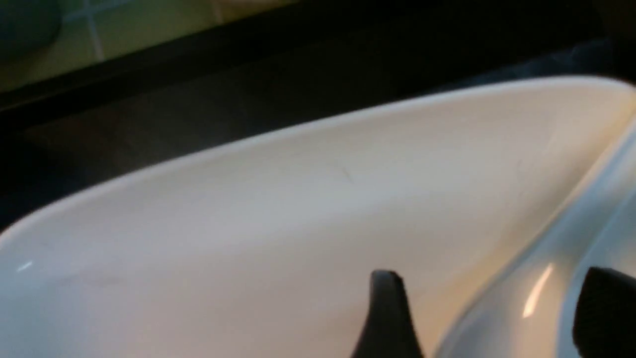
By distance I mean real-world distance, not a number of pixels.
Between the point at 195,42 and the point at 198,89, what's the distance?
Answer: about 0.015 m
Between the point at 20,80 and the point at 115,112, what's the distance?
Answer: about 0.037 m
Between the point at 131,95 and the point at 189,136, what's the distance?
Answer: about 0.023 m
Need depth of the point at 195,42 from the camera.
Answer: about 0.147 m
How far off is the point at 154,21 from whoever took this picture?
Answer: about 0.149 m
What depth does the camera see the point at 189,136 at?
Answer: about 0.150 m
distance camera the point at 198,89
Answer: about 0.148 m
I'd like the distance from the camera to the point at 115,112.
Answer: about 0.151 m
